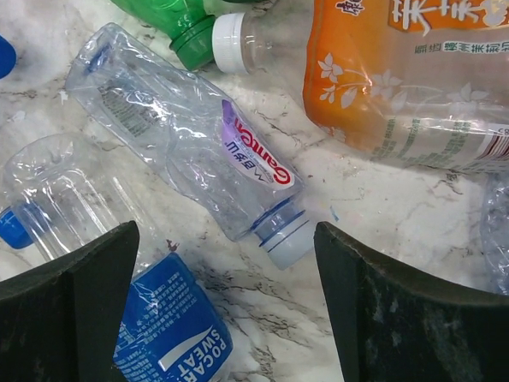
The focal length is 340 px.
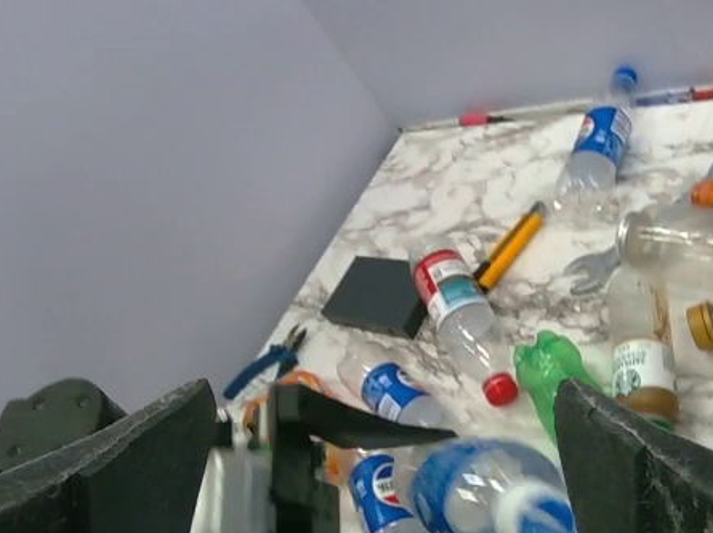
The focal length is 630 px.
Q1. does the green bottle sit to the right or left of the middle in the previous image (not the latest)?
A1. left

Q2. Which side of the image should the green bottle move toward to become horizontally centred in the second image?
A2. left

